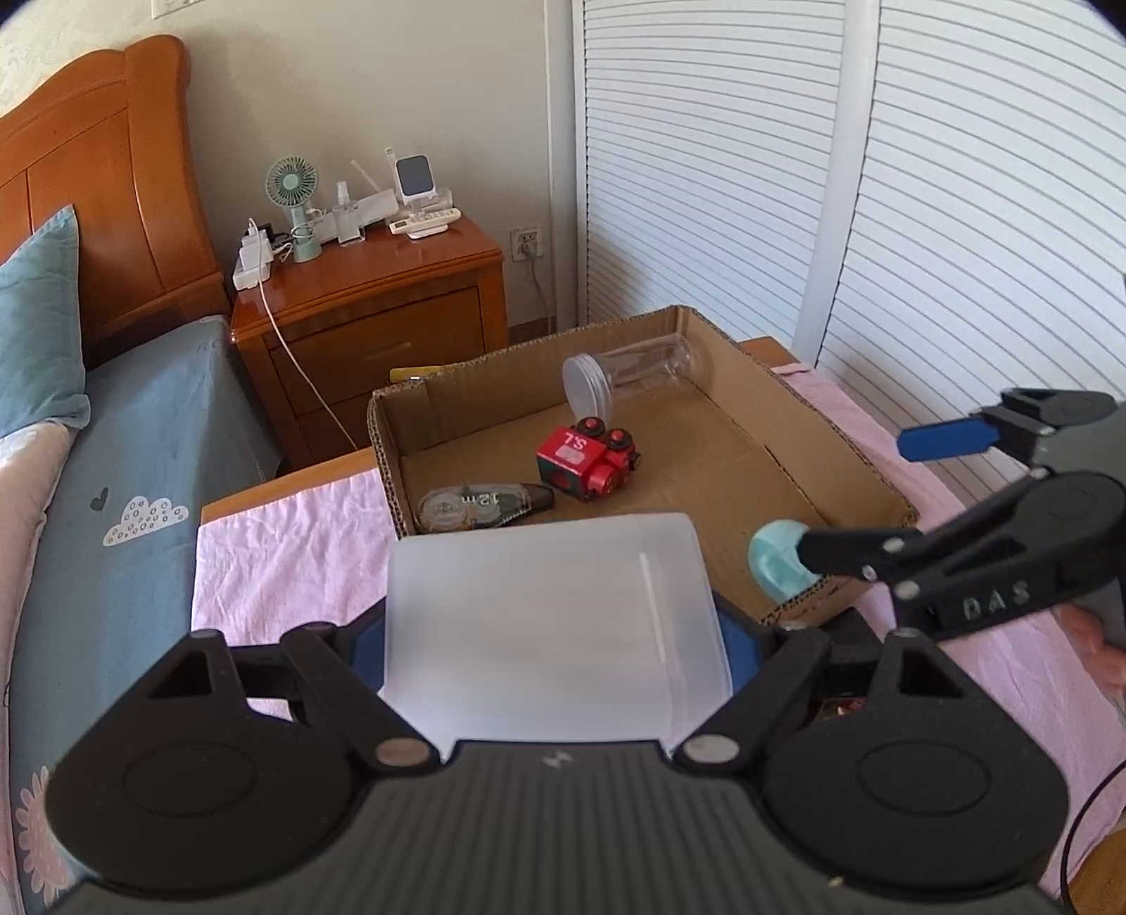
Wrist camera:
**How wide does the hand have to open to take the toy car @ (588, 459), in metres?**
0.057 metres

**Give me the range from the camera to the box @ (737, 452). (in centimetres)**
35.9 centimetres

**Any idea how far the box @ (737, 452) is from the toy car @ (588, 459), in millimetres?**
116 millimetres

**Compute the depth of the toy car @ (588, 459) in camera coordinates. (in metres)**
0.321 metres

